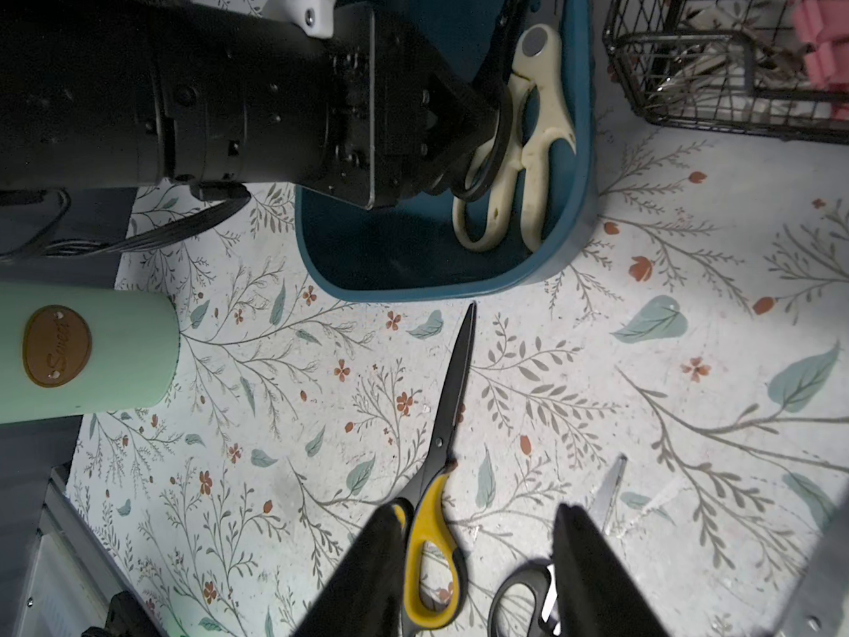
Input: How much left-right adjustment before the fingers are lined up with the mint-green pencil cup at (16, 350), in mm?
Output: 335 mm to the left.
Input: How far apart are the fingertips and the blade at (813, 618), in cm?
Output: About 15.5 cm.
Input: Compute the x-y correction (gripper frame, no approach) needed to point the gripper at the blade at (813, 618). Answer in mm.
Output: 124 mm to the right / 89 mm down.
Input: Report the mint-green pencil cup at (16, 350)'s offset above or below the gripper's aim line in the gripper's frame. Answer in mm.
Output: 88 mm down.
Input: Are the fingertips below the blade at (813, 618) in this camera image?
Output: No.
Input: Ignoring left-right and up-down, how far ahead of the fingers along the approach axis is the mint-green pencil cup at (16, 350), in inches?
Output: About 7.4 in.
